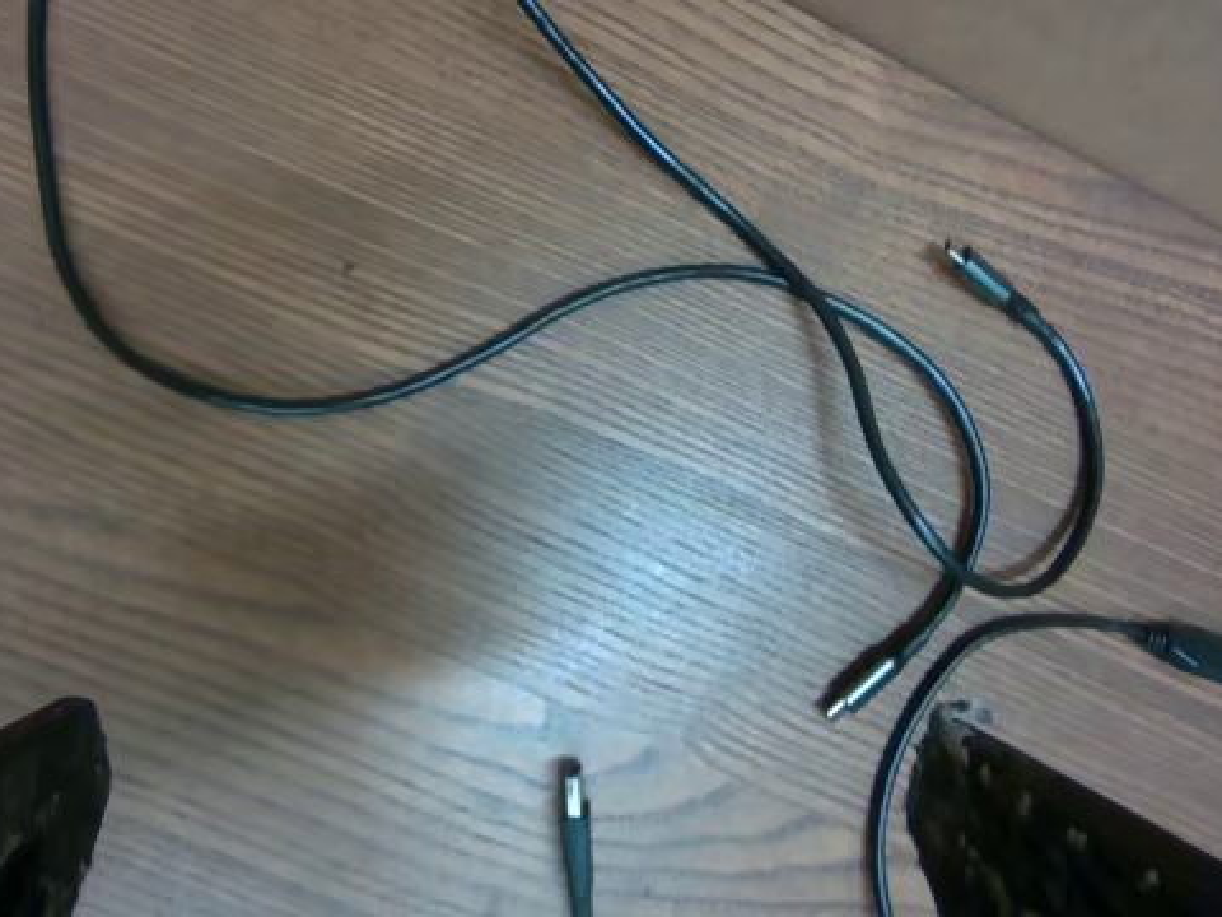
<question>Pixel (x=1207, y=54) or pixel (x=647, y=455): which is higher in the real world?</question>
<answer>Pixel (x=1207, y=54).</answer>
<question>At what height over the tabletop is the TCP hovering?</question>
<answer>17.3 cm.</answer>
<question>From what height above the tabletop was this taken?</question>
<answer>26.9 cm.</answer>
